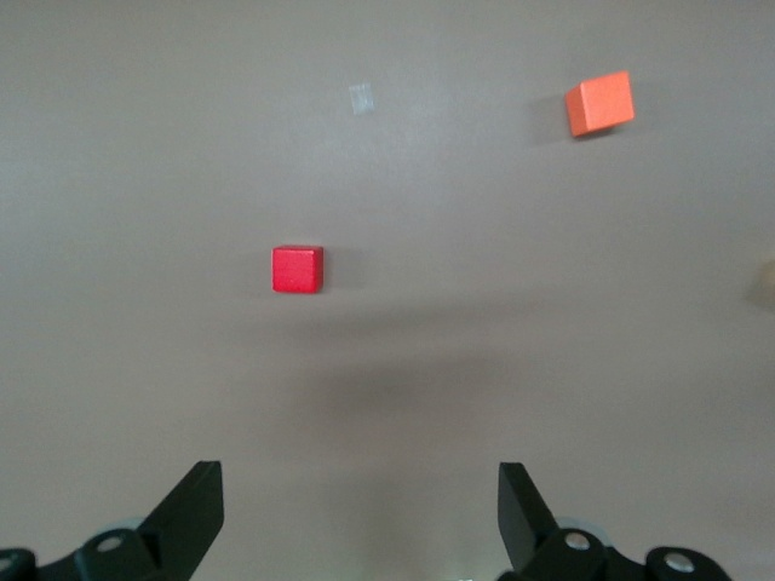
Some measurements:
To get to the orange cube at <598, 103>, must the red block at <297, 265> move right or left in the picture? Return JSON. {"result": "right"}
To reach the orange cube at <598, 103>, which vertical direction in the picture must the red block at <297, 265> travel? Return JSON. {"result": "up"}
Quick one: the red block at <297, 265> wider than 3.2cm? Return JSON. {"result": true}
